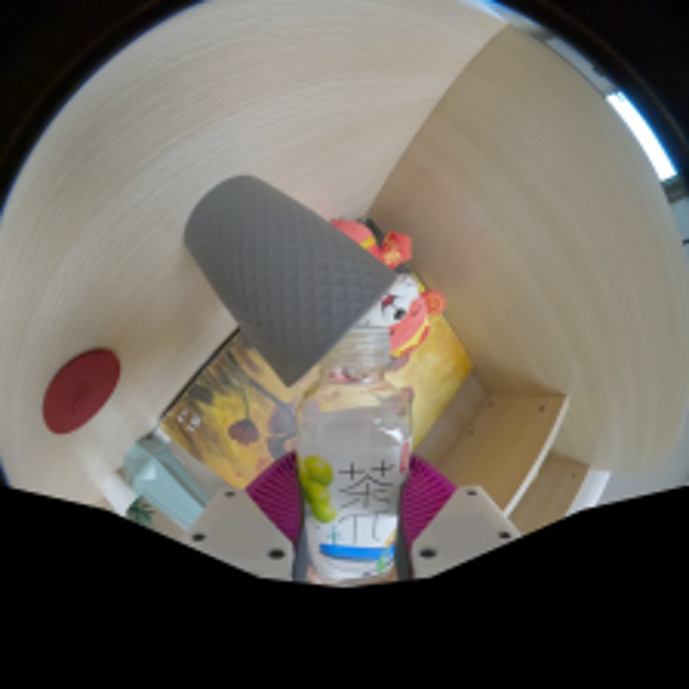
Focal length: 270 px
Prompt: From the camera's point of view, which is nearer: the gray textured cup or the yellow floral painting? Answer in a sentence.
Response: Between the gray textured cup and the yellow floral painting, the one closer to the camera is the gray textured cup.

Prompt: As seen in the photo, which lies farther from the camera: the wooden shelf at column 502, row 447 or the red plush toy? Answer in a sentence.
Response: Of the wooden shelf at column 502, row 447 and the red plush toy, the camera is farther from the wooden shelf.

